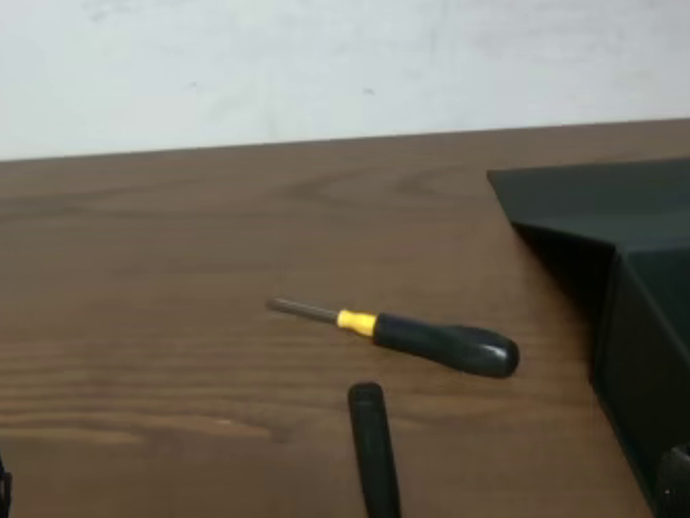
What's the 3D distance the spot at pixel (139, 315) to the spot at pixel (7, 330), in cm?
8.0 centimeters.
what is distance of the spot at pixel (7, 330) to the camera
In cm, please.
40.4 centimeters.
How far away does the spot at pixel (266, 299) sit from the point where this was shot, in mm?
417 millimeters.
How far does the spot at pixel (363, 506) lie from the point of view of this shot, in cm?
28.8 centimeters.
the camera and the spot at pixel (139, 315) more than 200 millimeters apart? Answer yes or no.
Yes.
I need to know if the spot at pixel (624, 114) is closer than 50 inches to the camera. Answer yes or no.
Yes.
